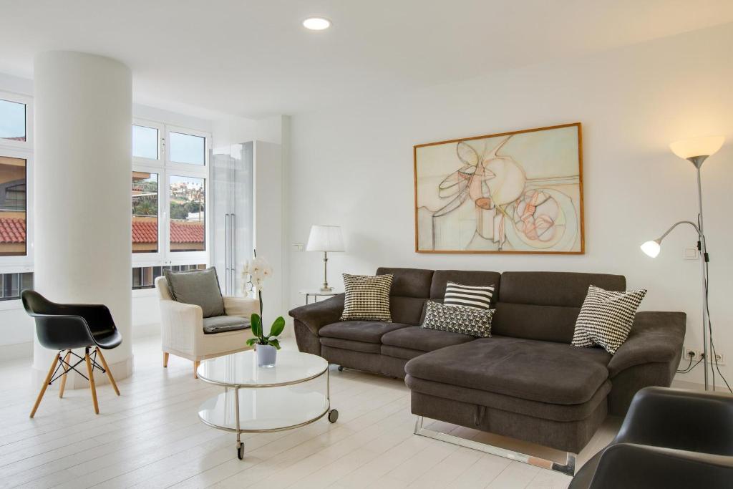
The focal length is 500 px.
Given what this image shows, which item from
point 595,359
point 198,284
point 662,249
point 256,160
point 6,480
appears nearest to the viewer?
point 6,480

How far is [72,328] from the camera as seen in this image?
3.36 metres

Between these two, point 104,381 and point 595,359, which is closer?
point 595,359

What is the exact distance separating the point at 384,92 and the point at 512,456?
11.9 feet

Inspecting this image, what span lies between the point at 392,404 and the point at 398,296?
1294 mm

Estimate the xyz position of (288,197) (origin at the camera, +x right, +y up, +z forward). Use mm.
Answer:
(-920, 560, 5980)

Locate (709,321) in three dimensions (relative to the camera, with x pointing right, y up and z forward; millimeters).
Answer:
(2388, -539, 3520)

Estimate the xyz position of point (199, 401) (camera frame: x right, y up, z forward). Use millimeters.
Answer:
(-1195, -1121, 3609)

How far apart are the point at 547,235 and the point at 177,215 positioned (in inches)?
176

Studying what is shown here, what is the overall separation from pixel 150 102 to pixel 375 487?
4.88 meters

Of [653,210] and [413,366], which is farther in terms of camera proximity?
[653,210]

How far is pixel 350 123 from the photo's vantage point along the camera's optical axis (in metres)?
5.43

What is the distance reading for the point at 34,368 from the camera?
394 centimetres

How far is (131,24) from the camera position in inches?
136

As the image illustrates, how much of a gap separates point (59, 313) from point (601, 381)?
3652 mm

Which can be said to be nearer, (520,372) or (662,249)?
(520,372)

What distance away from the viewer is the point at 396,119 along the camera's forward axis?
5102 millimetres

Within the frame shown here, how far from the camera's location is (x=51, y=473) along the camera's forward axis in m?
2.49

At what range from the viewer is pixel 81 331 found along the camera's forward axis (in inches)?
133

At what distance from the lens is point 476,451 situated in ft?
9.07

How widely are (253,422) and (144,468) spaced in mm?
565

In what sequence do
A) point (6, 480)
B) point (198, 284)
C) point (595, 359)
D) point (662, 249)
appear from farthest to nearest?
point (198, 284), point (662, 249), point (595, 359), point (6, 480)

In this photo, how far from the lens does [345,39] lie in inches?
145
